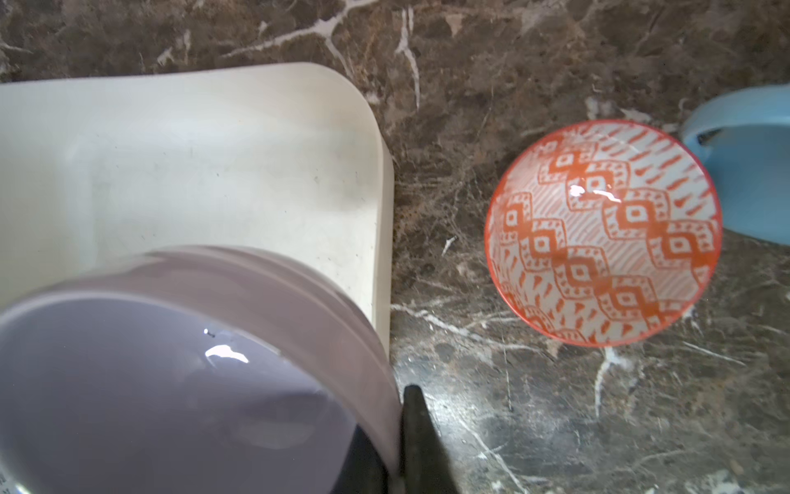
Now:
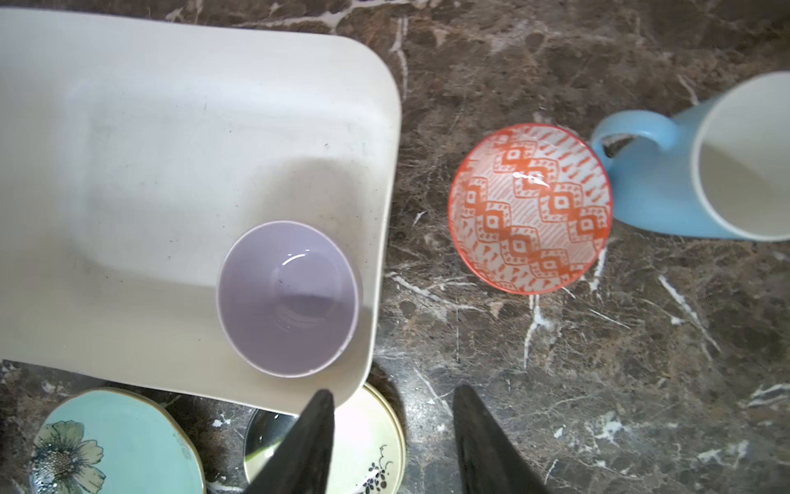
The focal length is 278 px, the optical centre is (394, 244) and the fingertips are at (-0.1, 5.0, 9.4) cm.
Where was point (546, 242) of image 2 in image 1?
[617, 266]
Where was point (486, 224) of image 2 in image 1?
[534, 247]
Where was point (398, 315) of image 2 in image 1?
[434, 359]
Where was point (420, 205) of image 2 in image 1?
[448, 230]
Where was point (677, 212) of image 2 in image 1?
out of view
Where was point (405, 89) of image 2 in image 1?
[418, 96]
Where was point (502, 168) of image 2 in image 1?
[550, 178]
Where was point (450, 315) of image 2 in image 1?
[497, 357]
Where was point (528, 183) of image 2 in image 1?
[589, 195]
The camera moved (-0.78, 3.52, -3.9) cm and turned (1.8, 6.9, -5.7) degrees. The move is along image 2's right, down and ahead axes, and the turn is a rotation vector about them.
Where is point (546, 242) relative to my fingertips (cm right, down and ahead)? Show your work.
Same point in image 1: (617, 266)
Lens distortion: small
Without the rotation = (617, 266) rotated by (-1.8, -6.9, 5.7) degrees = (564, 291)
Parallax in y = 291 − 242 = 49 px
Pixels from centre = 291 − 244 = 47 px
Depth = (focal length × move down − pixels from centre × move ahead) / parallax = (278 × 3.52 − 47 × (-3.9)) / 49 = (978.56 − (-183.3)) / 49 = 1161.86 / 49 = 23.7 cm
Right of the camera = (x − centre x) × depth / focal length = (546 − 394) × 23.7 / 278 = 13.0 cm
Down from the camera = (y − centre y) × depth / focal length = (242 − 244) × 23.7 / 278 = -0.2 cm
Offset = (right, down, depth) − fingertips = (13.0, -0.2, 23.7) − (-0.1, 5.0, 9.4) = (13.1, -5.2, 14.3) cm
Between the fingers? no
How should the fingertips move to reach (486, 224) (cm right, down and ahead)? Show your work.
Same point in image 1: (534, 247)
Lens distortion: small
Without the rotation = (534, 247) rotated by (-1.8, -6.9, 5.7) degrees = (493, 267)
Parallax in y = 267 − 224 = 43 px
Pixels from centre = 267 − 244 = 23 px
Depth = (focal length × move down − pixels from centre × move ahead) / parallax = (278 × 3.52 − 23 × (-3.9)) / 43 = (978.56 − (-89.7)) / 43 = 1068.26 / 43 = 24.8 cm
Right of the camera = (x − centre x) × depth / focal length = (486 − 394) × 24.8 / 278 = 8.2 cm
Down from the camera = (y − centre y) × depth / focal length = (224 − 244) × 24.8 / 278 = -1.8 cm
Offset = (right, down, depth) − fingertips = (8.2, -1.8, 24.8) − (-0.1, 5.0, 9.4) = (8.3, -6.8, 15.4) cm
Between the fingers? no
